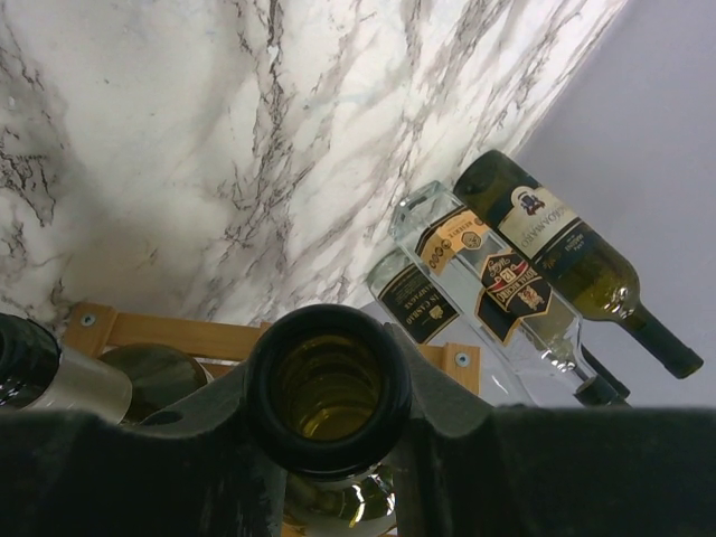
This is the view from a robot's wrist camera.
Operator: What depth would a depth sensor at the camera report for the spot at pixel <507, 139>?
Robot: around 496 mm
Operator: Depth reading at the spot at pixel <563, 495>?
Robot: around 30 mm
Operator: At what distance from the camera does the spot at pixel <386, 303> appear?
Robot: around 521 mm
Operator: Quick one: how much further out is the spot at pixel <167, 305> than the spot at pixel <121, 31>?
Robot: around 151 mm
